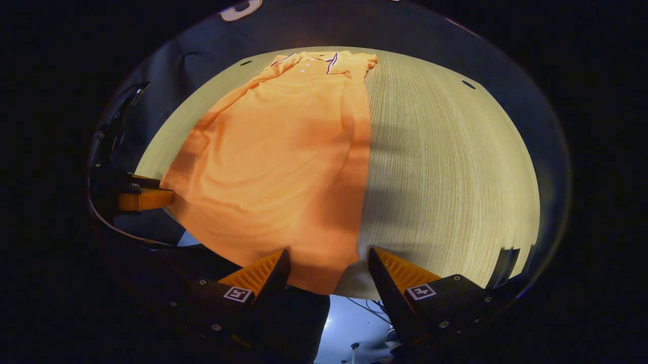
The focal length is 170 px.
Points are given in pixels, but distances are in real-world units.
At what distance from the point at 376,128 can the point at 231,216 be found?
212mm

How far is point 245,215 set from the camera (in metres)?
0.157

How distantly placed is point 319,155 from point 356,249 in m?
0.117

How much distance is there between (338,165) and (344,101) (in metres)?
0.125

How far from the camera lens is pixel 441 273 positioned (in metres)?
0.116

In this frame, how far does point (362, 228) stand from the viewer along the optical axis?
14.5 cm

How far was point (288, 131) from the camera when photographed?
0.635 ft

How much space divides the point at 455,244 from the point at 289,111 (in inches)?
11.28

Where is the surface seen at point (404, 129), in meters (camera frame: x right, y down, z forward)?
(0.105, -0.085, 0.185)

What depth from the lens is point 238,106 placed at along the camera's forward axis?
0.739ft

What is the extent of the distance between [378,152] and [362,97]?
0.116 meters

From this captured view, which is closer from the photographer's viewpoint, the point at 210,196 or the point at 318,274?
the point at 318,274

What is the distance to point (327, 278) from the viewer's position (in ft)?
0.430

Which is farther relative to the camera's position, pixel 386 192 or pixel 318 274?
pixel 386 192

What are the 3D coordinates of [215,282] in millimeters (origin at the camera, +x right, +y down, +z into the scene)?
(-68, 69, 67)

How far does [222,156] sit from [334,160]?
15.1 cm

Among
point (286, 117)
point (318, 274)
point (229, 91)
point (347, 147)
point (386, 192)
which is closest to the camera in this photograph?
point (318, 274)

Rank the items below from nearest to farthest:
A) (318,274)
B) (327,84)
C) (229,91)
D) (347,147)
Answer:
(318,274) → (347,147) → (327,84) → (229,91)

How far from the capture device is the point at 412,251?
0.131 metres

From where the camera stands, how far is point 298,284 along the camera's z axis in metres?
0.132

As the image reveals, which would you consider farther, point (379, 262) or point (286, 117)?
point (286, 117)

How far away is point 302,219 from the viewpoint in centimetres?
15.1

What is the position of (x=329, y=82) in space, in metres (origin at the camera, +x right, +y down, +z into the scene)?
(0.008, -0.210, 0.236)
